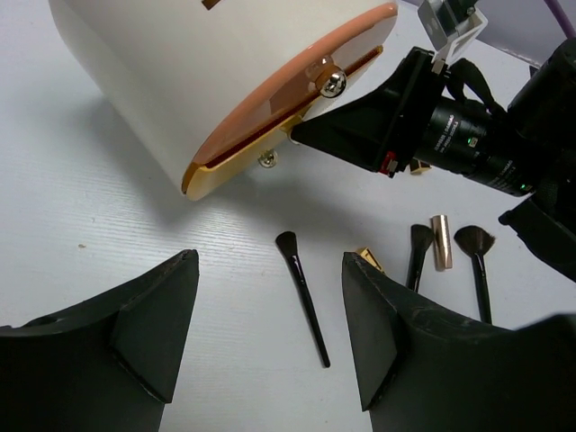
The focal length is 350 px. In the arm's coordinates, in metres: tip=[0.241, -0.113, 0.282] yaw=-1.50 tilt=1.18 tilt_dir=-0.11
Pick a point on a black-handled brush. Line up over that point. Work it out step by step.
Black-handled brush: at (304, 298)
Going straight down, the gripper lands at: (180, 292)
Gap right in the image: about 0.147 m
Gap up in the image: about -0.004 m
Image right, in the arm's axes = (cos(yaw), sin(yaw)) = (cos(-1.50), sin(-1.50)) = (0.071, -0.997)
Image up, in the arm's axes = (-sin(yaw), cos(yaw)) = (0.997, 0.071)
Move = gap right * image right + gap up * image up = 0.147 * (0.071, -0.997) + (-0.004) * (0.997, 0.071) = (0.006, -0.147) m
Goal = tip + move = (0.241, -0.113) + (0.006, -0.147) = (0.247, -0.260) m
Length of the move = sqrt(0.006^2 + (-0.147)^2) = 0.147 m
Already lined up (within 0.02 m)? 0.147 >= 0.02, so no
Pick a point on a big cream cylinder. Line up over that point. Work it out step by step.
Big cream cylinder: at (180, 82)
Going straight down, the gripper lands at: (180, 292)
Gap right in the image: about -0.037 m
Gap up in the image: about 0.119 m
Image right, in the arm's axes = (cos(yaw), sin(yaw)) = (cos(-1.50), sin(-1.50)) = (0.071, -0.997)
Image up, in the arm's axes = (-sin(yaw), cos(yaw)) = (0.997, 0.071)
Move = gap right * image right + gap up * image up = -0.037 * (0.071, -0.997) + 0.119 * (0.997, 0.071) = (0.116, 0.045) m
Goal = tip + move = (0.241, -0.113) + (0.116, 0.045) = (0.357, -0.068) m
Length of the move = sqrt(0.116^2 + 0.045^2) = 0.124 m
Already lined up (within 0.02 m)? 0.124 >= 0.02, so no
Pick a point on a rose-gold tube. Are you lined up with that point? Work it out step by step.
Rose-gold tube: at (440, 241)
Going straight down, the gripper lands at: (180, 292)
Gap right in the image: about 0.365 m
Gap up in the image: about 0.079 m
Image right, in the arm's axes = (cos(yaw), sin(yaw)) = (cos(-1.50), sin(-1.50)) = (0.071, -0.997)
Image up, in the arm's axes = (-sin(yaw), cos(yaw)) = (0.997, 0.071)
Move = gap right * image right + gap up * image up = 0.365 * (0.071, -0.997) + 0.079 * (0.997, 0.071) = (0.105, -0.358) m
Goal = tip + move = (0.241, -0.113) + (0.105, -0.358) = (0.346, -0.471) m
Length of the move = sqrt(0.105^2 + (-0.358)^2) = 0.373 m
Lined up (within 0.02 m)? 0.373 >= 0.02, so no
